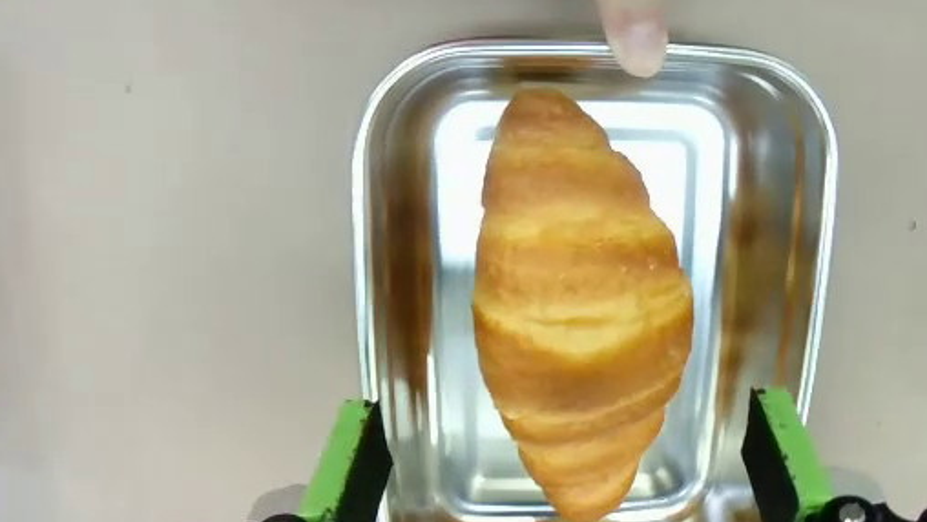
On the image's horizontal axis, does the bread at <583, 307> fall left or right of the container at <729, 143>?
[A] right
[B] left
[B]
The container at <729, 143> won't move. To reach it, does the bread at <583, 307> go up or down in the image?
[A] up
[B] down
[A]
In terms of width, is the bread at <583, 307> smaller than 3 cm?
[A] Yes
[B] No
[B]
